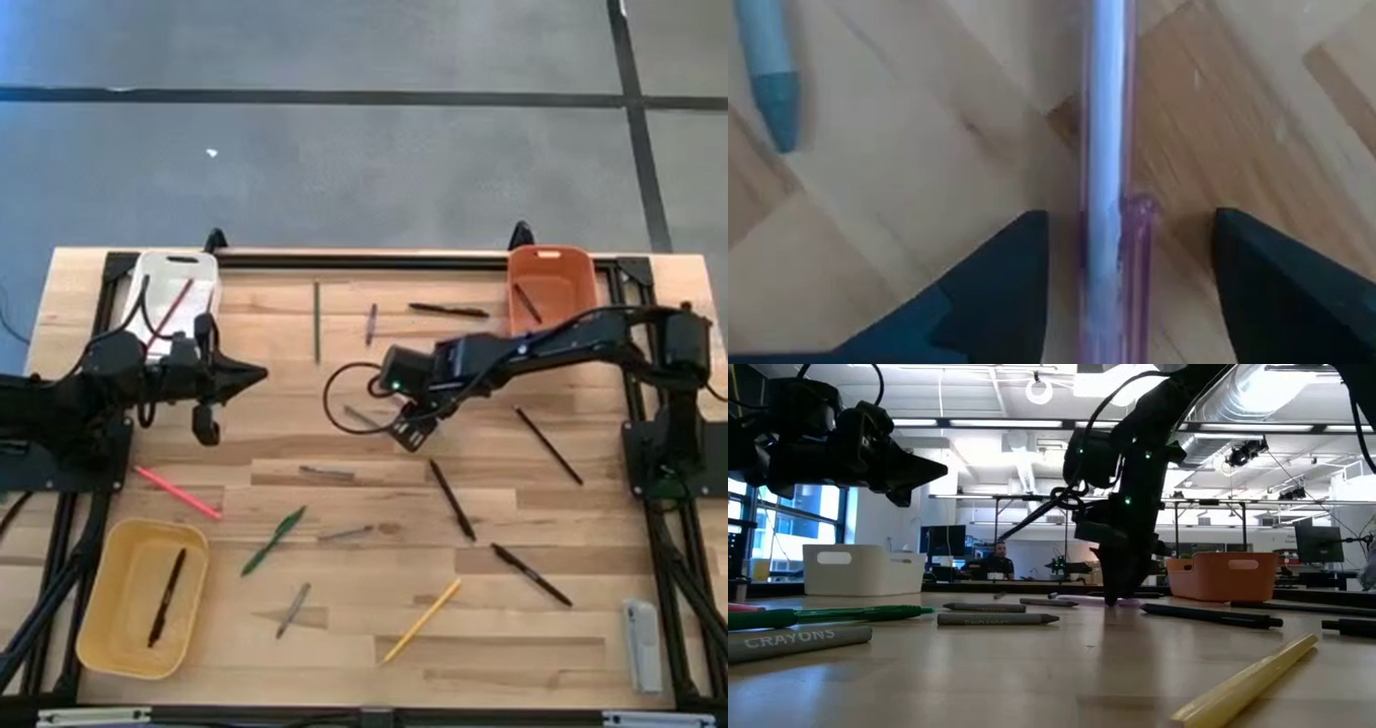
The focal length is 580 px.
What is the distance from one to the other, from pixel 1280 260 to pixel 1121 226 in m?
0.029

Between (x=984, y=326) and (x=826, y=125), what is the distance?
63mm

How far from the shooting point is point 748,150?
0.112 metres

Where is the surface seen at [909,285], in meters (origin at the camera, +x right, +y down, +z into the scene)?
(-0.027, 0.020, 0.115)

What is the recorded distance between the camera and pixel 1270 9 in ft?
0.330

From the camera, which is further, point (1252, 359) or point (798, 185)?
point (798, 185)

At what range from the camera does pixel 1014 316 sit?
7.5 centimetres

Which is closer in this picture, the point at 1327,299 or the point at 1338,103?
the point at 1327,299

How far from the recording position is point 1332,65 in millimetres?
102

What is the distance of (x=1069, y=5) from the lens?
4.04 inches

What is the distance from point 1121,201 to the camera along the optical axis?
3.99 inches

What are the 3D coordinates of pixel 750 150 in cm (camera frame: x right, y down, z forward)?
(-5.7, -0.6, 11.2)

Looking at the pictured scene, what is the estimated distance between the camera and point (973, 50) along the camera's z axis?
105 mm

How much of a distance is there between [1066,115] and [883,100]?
0.034 m

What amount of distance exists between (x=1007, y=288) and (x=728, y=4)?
0.257 feet

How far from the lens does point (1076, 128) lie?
4.21 inches

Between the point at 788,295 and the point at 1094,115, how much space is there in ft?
0.228

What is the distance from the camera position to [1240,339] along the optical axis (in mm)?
93

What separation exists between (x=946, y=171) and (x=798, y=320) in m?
0.042

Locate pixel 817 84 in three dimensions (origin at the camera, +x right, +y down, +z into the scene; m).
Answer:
(-0.044, -0.018, 0.108)
